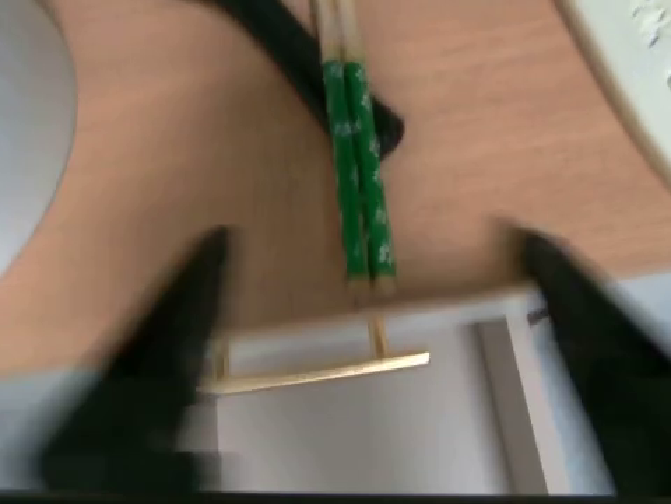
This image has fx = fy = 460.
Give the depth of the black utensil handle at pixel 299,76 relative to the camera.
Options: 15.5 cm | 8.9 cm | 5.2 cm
15.5 cm
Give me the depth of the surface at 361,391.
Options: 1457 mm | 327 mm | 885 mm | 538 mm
538 mm
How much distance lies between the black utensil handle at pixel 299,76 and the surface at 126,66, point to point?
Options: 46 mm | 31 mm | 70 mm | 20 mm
70 mm
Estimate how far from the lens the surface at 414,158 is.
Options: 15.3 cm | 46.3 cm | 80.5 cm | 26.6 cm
15.3 cm
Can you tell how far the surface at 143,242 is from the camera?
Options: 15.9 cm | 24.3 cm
15.9 cm
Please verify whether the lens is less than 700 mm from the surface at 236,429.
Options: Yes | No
Yes
